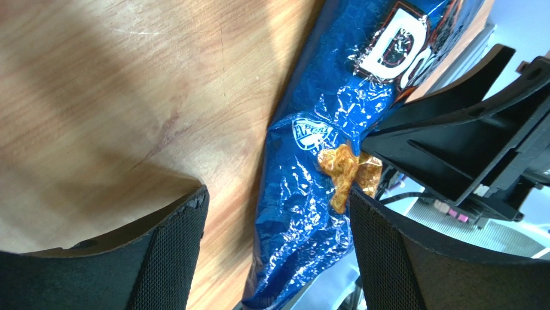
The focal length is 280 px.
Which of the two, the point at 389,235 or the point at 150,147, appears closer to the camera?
the point at 389,235

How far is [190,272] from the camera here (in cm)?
12.1

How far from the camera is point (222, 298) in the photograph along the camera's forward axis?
0.231 meters

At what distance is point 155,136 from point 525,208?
0.422 m

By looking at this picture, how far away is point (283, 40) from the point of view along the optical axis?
0.140 m

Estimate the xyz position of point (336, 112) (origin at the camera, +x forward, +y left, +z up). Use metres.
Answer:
(0.162, -0.034, 0.026)

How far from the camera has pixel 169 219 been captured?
0.322ft

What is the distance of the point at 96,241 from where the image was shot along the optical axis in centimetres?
7.8

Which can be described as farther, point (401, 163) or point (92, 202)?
point (401, 163)

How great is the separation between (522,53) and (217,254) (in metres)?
0.637

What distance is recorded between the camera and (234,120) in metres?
0.142

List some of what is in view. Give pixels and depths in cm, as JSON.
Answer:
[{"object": "blue bag", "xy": [310, 193], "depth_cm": 18.3}]

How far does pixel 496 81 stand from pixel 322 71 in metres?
0.180

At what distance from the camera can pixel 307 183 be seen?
179 millimetres

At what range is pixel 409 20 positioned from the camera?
0.452 feet

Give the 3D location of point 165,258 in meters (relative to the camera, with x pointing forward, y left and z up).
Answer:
(0.093, 0.038, -0.034)

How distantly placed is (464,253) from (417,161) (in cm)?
15.9

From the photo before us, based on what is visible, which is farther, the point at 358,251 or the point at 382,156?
the point at 382,156
